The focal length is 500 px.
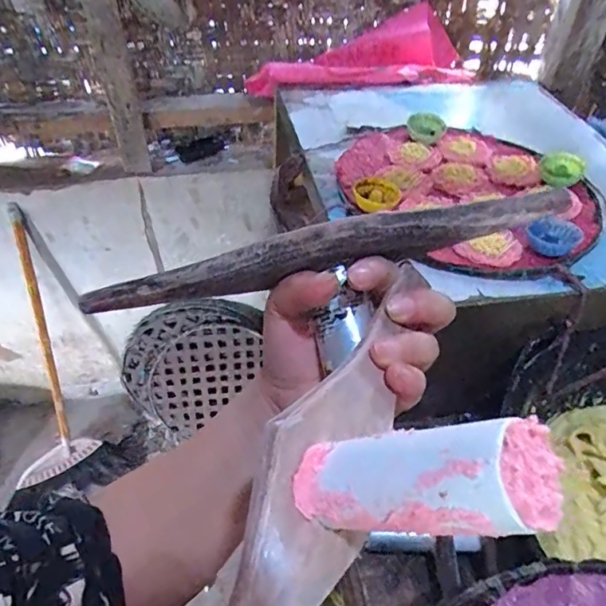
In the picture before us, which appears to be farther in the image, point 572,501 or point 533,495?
point 572,501

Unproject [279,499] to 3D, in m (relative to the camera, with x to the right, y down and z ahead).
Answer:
(-0.009, 0.072, 0.184)

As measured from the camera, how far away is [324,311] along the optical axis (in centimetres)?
26.1

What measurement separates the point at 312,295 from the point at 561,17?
3.914ft

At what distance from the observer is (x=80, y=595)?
260 mm

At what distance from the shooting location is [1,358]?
4.663 ft

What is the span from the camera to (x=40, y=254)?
123.0 cm

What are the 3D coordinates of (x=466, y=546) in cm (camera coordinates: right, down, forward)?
(18.3, 27.3, 56.5)

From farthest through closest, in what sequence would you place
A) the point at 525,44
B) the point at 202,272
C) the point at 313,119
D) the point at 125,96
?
the point at 525,44 → the point at 125,96 → the point at 313,119 → the point at 202,272

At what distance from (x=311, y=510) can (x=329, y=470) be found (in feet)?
0.054

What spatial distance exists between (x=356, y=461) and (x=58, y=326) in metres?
1.414

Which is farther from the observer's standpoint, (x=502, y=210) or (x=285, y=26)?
(x=285, y=26)

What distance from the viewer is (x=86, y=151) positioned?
1187 mm

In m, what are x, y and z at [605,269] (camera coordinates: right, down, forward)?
(0.359, -0.040, 0.599)

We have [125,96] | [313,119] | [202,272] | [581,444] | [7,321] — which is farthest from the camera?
[7,321]

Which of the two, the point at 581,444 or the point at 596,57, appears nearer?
the point at 581,444

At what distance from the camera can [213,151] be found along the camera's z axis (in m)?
1.212

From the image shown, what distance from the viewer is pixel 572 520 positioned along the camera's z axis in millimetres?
546

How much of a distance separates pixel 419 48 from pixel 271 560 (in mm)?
1220

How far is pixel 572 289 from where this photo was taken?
1.906ft

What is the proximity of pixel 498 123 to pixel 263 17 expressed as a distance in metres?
0.539

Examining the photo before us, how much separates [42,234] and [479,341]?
999mm

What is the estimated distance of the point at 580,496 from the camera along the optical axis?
22.13 inches
